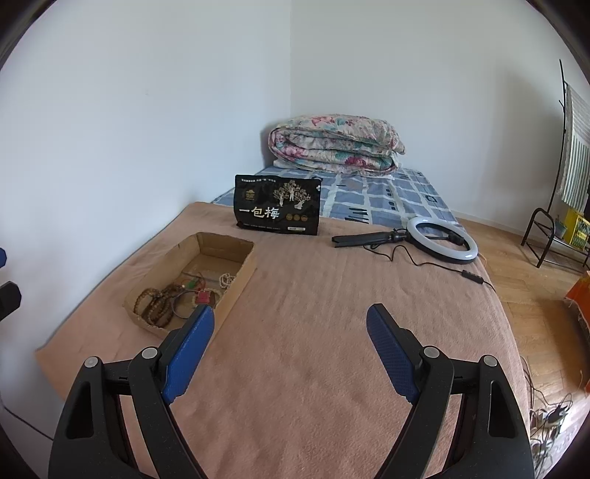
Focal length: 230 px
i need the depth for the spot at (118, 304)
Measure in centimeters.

I'd say 37.7 cm.

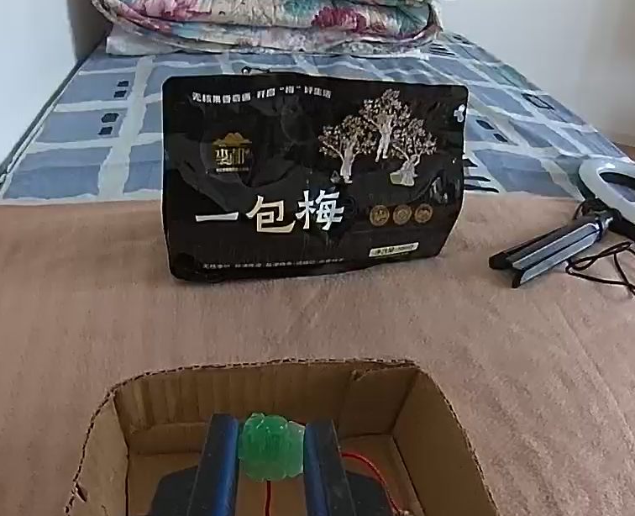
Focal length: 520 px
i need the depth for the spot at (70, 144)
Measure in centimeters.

I'd say 59.8 cm.

